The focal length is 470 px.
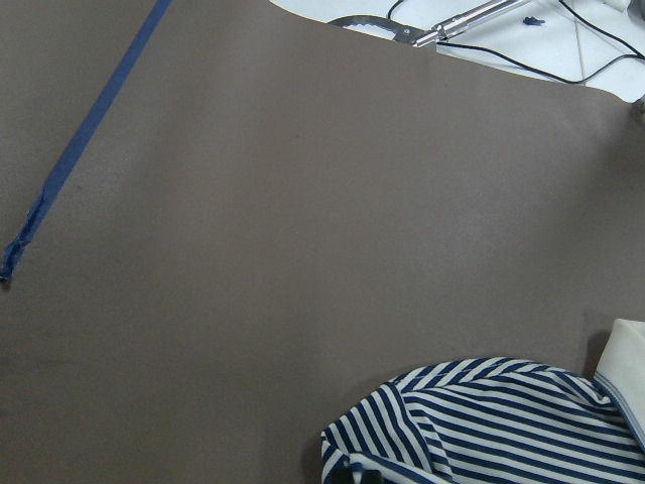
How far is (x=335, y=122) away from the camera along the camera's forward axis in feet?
1.02

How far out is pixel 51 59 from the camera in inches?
11.84

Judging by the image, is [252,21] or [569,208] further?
[252,21]

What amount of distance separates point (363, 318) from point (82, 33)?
0.876 ft

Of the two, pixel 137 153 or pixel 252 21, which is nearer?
pixel 137 153

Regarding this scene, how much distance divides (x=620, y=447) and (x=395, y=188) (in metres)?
0.18

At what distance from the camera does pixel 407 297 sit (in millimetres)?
258

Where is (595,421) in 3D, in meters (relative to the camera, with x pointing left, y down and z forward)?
(-0.137, 0.090, 0.236)

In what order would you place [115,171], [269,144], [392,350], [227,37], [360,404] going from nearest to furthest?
[360,404]
[392,350]
[115,171]
[269,144]
[227,37]

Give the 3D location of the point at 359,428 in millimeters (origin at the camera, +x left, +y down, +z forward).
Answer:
(-17, 85, 218)

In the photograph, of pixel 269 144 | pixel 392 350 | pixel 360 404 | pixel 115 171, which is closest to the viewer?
pixel 360 404

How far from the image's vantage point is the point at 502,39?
1.829 ft

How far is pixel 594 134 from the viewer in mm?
344

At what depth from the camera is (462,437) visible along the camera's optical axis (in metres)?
0.23

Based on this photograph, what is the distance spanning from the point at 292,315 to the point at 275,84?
16.5cm

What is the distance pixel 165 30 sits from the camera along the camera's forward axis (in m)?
0.33

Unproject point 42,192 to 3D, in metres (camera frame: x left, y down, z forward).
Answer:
(0.153, -0.029, 0.256)

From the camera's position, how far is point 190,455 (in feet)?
0.68

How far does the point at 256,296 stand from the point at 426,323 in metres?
0.09

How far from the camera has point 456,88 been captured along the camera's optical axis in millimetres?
346

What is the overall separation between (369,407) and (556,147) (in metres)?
0.23

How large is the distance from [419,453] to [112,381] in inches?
5.65

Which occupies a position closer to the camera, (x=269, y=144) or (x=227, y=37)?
(x=269, y=144)
